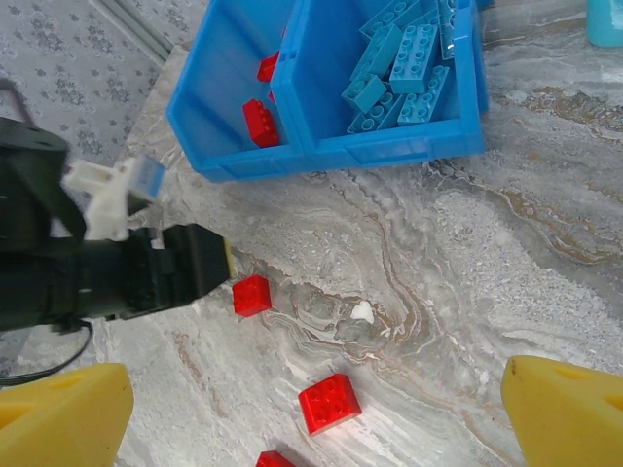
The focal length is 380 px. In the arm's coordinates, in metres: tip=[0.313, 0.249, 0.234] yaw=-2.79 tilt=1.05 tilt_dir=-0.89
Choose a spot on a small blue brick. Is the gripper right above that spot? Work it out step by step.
Small blue brick: at (419, 53)
Spot straight below the gripper: (473, 419)
Offset right in the image: about 0.027 m, after correcting for the viewing angle (in raw pixels, the point is left of the landing spot)
Offset up in the image: about 0.301 m
Image right, in the arm's axes = (cos(yaw), sin(yaw)) = (cos(-2.79), sin(-2.79)) = (-0.939, -0.344)
Image up, in the arm's axes = (-sin(yaw), cos(yaw)) = (0.344, -0.939)
Move = offset right * image right + offset up * image up = 0.027 * (-0.939, -0.344) + 0.301 * (0.344, -0.939) = (0.078, -0.292) m
Goal = tip + move = (0.313, 0.249) + (0.078, -0.292) = (0.391, -0.043) m
Distance to move = sqrt(0.078^2 + (-0.292)^2) = 0.302 m
Lined up (within 0.02 m)? 0.302 >= 0.02, so no
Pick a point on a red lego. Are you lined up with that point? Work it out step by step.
Red lego: at (329, 404)
Spot straight below the gripper: (473, 419)
Offset right in the image: about -0.100 m
Offset up in the image: about 0.015 m
Image right, in the arm's axes = (cos(yaw), sin(yaw)) = (cos(-2.79), sin(-2.79)) = (-0.939, -0.344)
Image up, in the arm's axes = (-sin(yaw), cos(yaw)) = (0.344, -0.939)
Move = offset right * image right + offset up * image up = -0.100 * (-0.939, -0.344) + 0.015 * (0.344, -0.939) = (0.099, 0.020) m
Goal = tip + move = (0.313, 0.249) + (0.099, 0.020) = (0.412, 0.269) m
Distance to move = sqrt(0.099^2 + 0.020^2) = 0.101 m
Lined up (within 0.02 m)? 0.101 >= 0.02, so no
